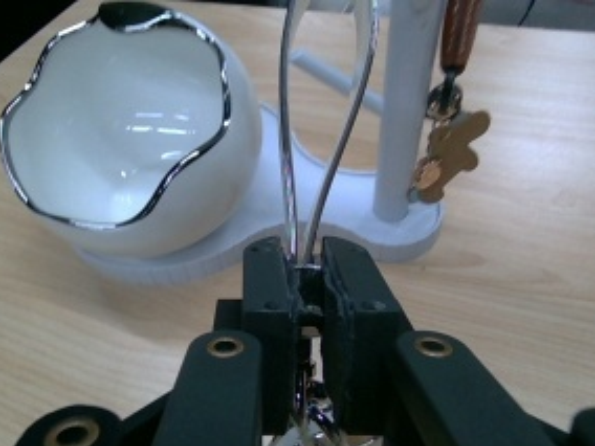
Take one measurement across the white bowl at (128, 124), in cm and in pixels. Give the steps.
Actual span ≈ 12.0 cm
Edges: (67, 238), (206, 28)
Apparent span = sqrt((206 - 67)^2 + (238 - 28)^2) = 252 px
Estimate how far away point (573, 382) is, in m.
0.205
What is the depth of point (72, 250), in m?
0.294
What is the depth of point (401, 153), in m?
0.220
